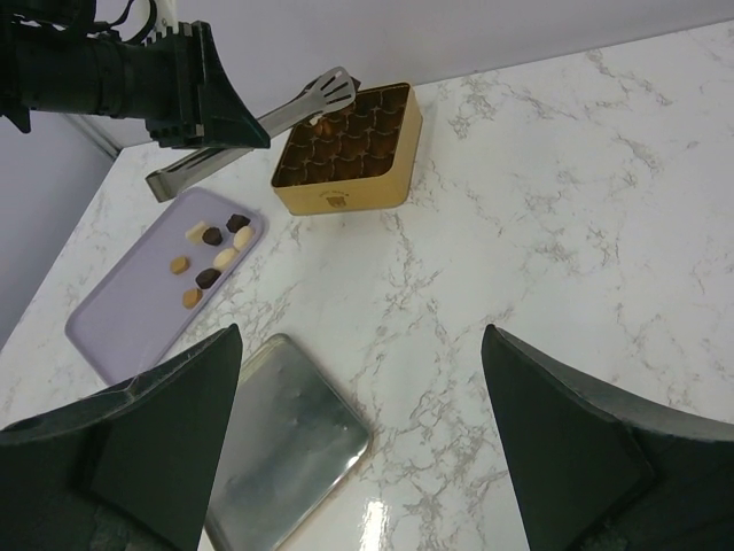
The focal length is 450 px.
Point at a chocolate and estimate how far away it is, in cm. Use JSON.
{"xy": [208, 278], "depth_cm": 62.2}
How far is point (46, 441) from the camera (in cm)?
6.0
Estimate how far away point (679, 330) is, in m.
0.388
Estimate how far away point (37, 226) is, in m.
0.853
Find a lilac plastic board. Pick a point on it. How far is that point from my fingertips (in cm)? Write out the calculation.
Where the fingertips would meet: pixel (359, 339), depth ≈ 14.9 cm
Lilac plastic board: pixel (123, 327), depth ≈ 64.9 cm
Forward = object depth − fingertip depth = 64.9 − 14.9 = 50.0 cm
Right of the fingertips ≈ -35.1 cm
Down from the fingertips ≈ 5.4 cm
Total distance = √(forward² + right² + down²) = √(50.0² + (-35.1)² + 5.4²) = 61.3 cm
